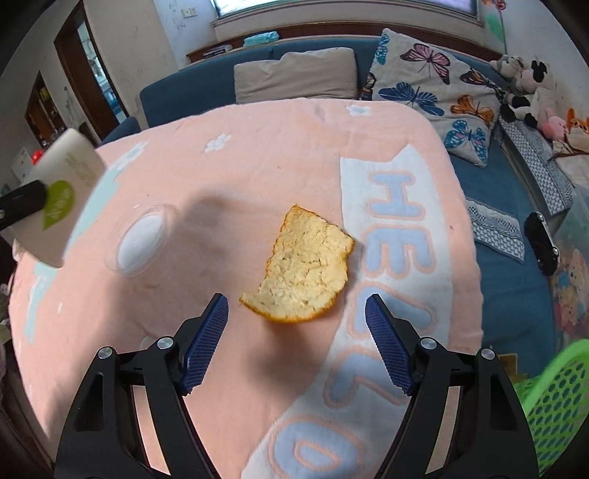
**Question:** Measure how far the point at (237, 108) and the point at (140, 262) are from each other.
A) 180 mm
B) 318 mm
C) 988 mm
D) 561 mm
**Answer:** B

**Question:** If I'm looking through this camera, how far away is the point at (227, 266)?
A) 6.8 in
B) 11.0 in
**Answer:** A

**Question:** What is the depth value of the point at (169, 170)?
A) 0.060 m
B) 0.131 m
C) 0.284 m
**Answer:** C

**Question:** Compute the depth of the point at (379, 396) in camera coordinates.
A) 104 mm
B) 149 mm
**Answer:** A

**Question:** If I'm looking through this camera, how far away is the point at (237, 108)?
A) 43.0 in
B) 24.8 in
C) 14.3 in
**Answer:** C

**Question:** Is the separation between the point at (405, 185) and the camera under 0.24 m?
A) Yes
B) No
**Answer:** A

